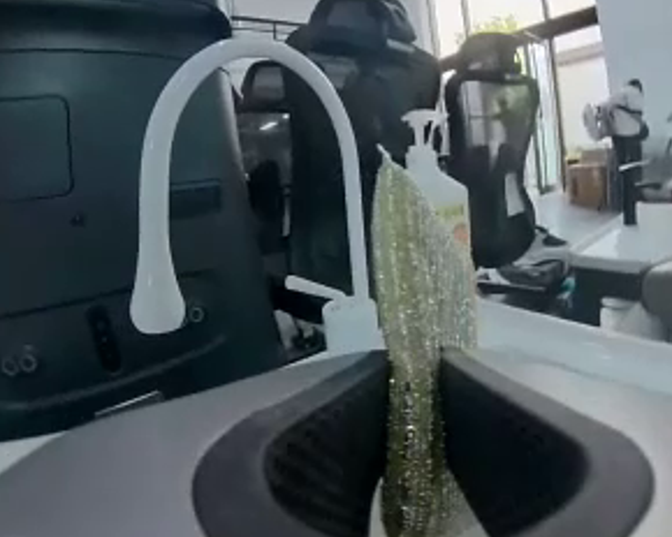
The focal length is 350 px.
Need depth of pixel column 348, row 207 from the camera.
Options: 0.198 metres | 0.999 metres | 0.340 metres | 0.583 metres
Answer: 0.340 metres
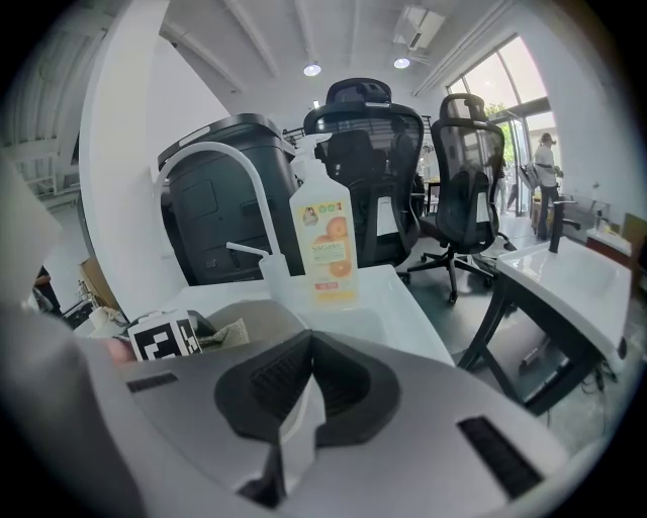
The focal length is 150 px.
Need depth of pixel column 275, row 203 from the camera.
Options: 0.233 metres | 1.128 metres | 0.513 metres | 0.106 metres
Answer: 0.513 metres
